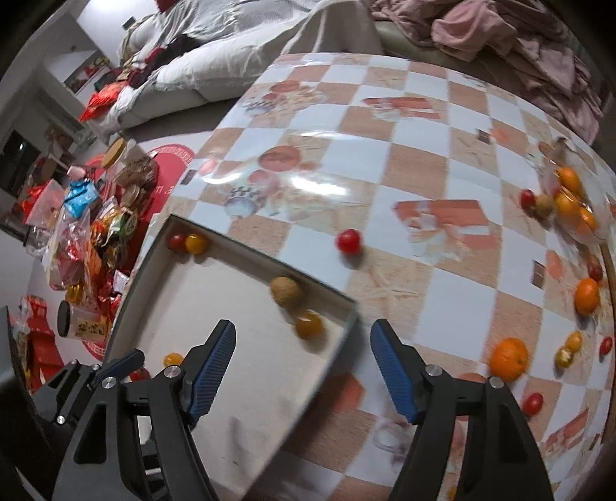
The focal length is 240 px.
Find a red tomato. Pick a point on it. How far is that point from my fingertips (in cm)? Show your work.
Where the fingertips would meet: at (304, 328), depth ≈ 12.9 cm
Red tomato: at (347, 241), depth ≈ 18.1 cm
Forward = object depth - fingertip depth = 18.1 - 12.9 = 5.2 cm
Right of the fingertips ≈ 3.4 cm
Down from the fingertips ≈ -5.4 cm
Total distance = √(forward² + right² + down²) = √(5.2² + 3.4² + (-5.4)²) = 8.2 cm
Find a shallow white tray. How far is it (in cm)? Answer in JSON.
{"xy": [176, 300], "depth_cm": 22.0}
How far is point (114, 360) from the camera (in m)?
0.136
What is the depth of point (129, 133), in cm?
170.7
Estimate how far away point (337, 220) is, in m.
0.207
